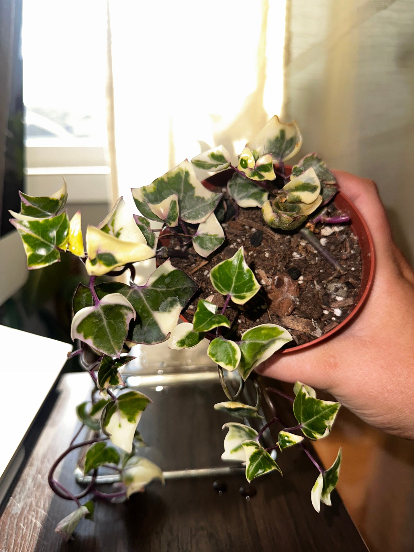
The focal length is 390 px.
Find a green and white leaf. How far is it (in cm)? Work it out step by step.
Position in the image: (184, 191)
Edge pixels: (131, 190), (219, 197)
Span in the image = sqrt((219 - 131)^2 + (197 - 190)^2) = 88 px
Actual span ≈ 4.6 cm
Depth = focal length * actual span / span in the image = 390 * 4.6 / 88 = 20.4 cm
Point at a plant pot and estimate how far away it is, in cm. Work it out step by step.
Position in the image: (362, 242)
Edge pixels: (223, 171), (368, 290)
Span in the image = sqrt((368 - 223)^2 + (290 - 171)^2) = 188 px
Actual span ≈ 11.0 cm
Depth = focal length * actual span / span in the image = 390 * 11.0 / 188 = 22.8 cm
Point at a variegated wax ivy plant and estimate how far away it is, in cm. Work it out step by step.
Position in the image: (173, 296)
Edge pixels: (70, 537), (212, 150)
Span in the image = sqrt((212 - 70)^2 + (537 - 150)^2) = 412 px
Actual span ≈ 20.4 cm
Depth = focal length * actual span / span in the image = 390 * 20.4 / 412 = 19.3 cm
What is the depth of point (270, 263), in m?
0.229
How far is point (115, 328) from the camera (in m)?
0.170
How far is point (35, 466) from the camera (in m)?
0.304
